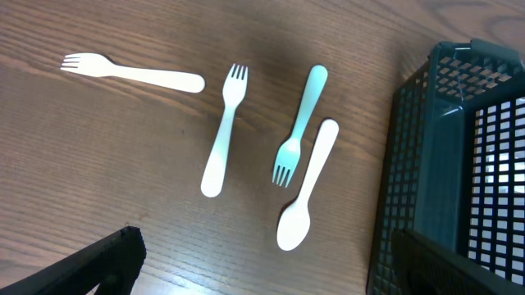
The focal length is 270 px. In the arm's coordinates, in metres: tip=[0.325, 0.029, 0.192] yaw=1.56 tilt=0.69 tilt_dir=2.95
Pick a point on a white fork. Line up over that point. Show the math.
White fork: at (92, 65)
Where the gripper would land: (235, 218)
Gap right in the image ≈ -0.168 m
Gap up in the image ≈ 0.167 m
Image right, in the arm's axes = (cos(yaw), sin(yaw)) = (cos(1.56), sin(1.56)) = (0.011, 1.000)
Image up, in the arm's axes = (-sin(yaw), cos(yaw)) = (-1.000, 0.011)
Move = gap right * image right + gap up * image up = -0.168 * (0.011, 1.000) + 0.167 * (-1.000, 0.011) = (-0.169, -0.166) m
New position = tip + move = (0.325, 0.029) + (-0.169, -0.166) = (0.156, -0.137) m
Distance to move = sqrt((-0.169)^2 + (-0.166)^2) = 0.237 m
Lined up before moving (within 0.02 m)? 0.237 >= 0.02, so no
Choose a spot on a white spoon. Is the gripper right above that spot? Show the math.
White spoon: at (294, 221)
Where the gripper would land: (235, 218)
Gap right in the image ≈ 0.063 m
Gap up in the image ≈ -0.002 m
Image right, in the arm's axes = (cos(yaw), sin(yaw)) = (cos(1.56), sin(1.56)) = (0.011, 1.000)
Image up, in the arm's axes = (-sin(yaw), cos(yaw)) = (-1.000, 0.011)
Move = gap right * image right + gap up * image up = 0.063 * (0.011, 1.000) + (-0.002) * (-1.000, 0.011) = (0.003, 0.063) m
New position = tip + move = (0.325, 0.029) + (0.003, 0.063) = (0.328, 0.092) m
Distance to move = sqrt(0.003^2 + 0.063^2) = 0.063 m
Lined up (within 0.02 m)? 0.063 >= 0.02, so no
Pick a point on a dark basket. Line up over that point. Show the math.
Dark basket: at (453, 189)
Where the gripper would land: (235, 218)
Gap right in the image ≈ 0.267 m
Gap up in the image ≈ 0.036 m
Image right, in the arm's axes = (cos(yaw), sin(yaw)) = (cos(1.56), sin(1.56)) = (0.011, 1.000)
Image up, in the arm's axes = (-sin(yaw), cos(yaw)) = (-1.000, 0.011)
Move = gap right * image right + gap up * image up = 0.267 * (0.011, 1.000) + 0.036 * (-1.000, 0.011) = (-0.033, 0.267) m
New position = tip + move = (0.325, 0.029) + (-0.033, 0.267) = (0.292, 0.296) m
Distance to move = sqrt((-0.033)^2 + 0.267^2) = 0.269 m
Lined up before moving (within 0.02 m)? 0.269 >= 0.02, so no
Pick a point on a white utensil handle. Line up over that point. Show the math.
White utensil handle: at (181, 81)
Where the gripper would land: (235, 218)
Gap right in the image ≈ -0.069 m
Gap up in the image ≈ 0.154 m
Image right, in the arm's axes = (cos(yaw), sin(yaw)) = (cos(1.56), sin(1.56)) = (0.011, 1.000)
Image up, in the arm's axes = (-sin(yaw), cos(yaw)) = (-1.000, 0.011)
Move = gap right * image right + gap up * image up = -0.069 * (0.011, 1.000) + 0.154 * (-1.000, 0.011) = (-0.155, -0.067) m
New position = tip + move = (0.325, 0.029) + (-0.155, -0.067) = (0.170, -0.038) m
Distance to move = sqrt((-0.155)^2 + (-0.067)^2) = 0.169 m
Lined up before moving (within 0.02 m)? 0.169 >= 0.02, so no
